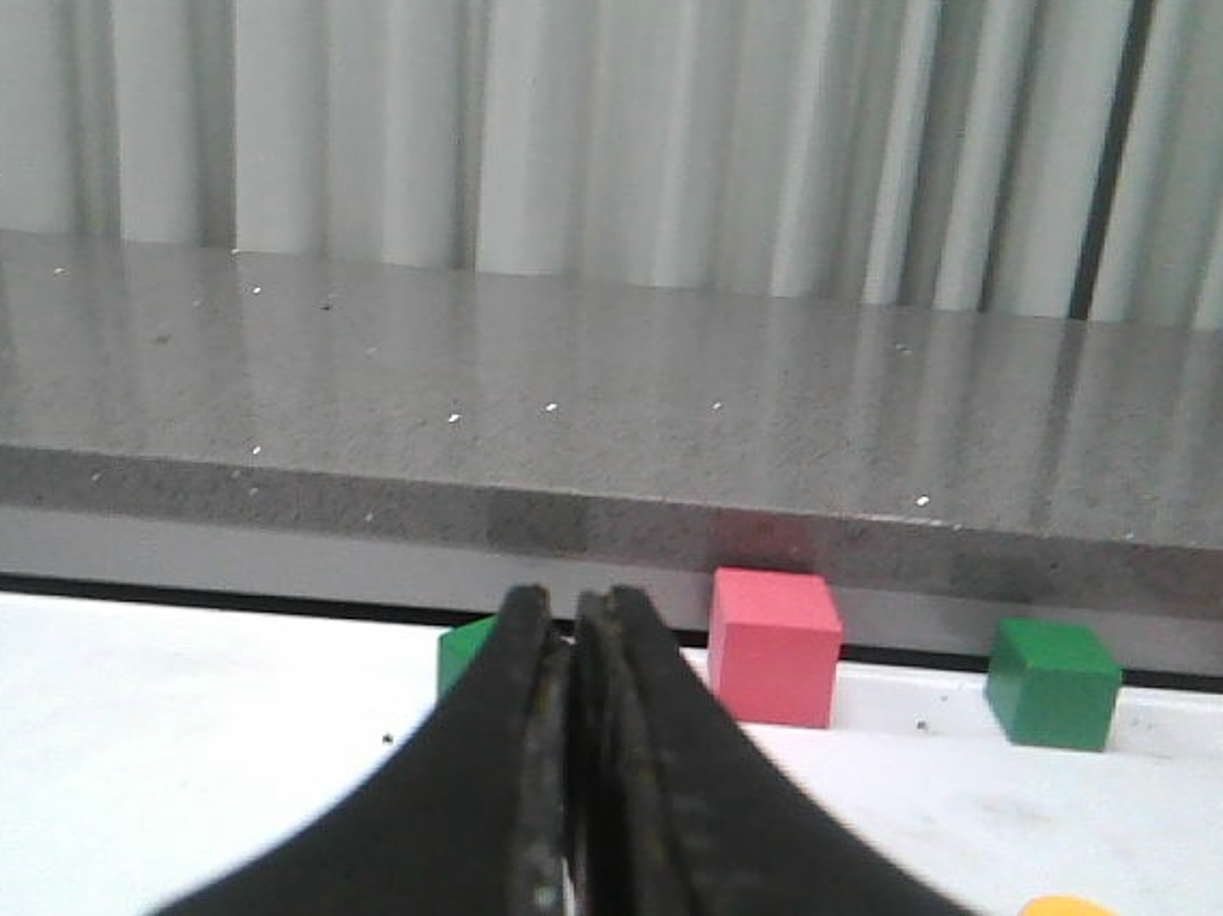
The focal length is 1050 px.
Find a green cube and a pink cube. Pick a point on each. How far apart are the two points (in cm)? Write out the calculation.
Green cube: at (1052, 676), depth ≈ 54.3 cm
Pink cube: at (774, 622), depth ≈ 54.2 cm
Offset across the image ≈ 14.4 cm
Depth offset = 54.3 − 54.2 = 0.1 cm
Straight-line distance = √(offset across the image² + depth offset²) = √(14.4² + 0.1²) = 14.4 cm
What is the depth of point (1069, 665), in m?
0.55
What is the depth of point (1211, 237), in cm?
116.5
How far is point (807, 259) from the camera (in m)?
1.20
